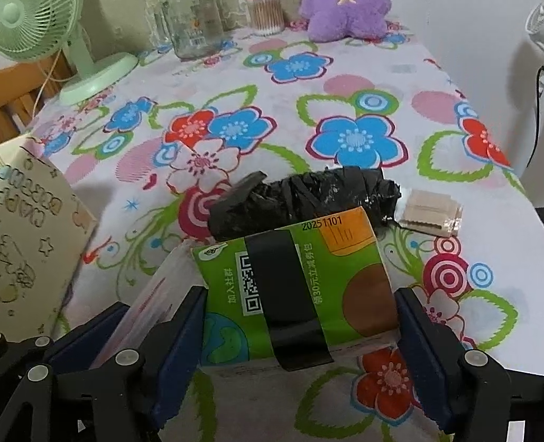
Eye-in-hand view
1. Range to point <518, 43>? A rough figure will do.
47 cm
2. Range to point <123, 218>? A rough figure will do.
25 cm
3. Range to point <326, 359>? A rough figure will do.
11 cm
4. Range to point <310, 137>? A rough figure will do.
27 cm
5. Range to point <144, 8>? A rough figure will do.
52 cm
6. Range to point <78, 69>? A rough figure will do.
49 cm
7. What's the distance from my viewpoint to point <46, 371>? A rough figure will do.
7 cm
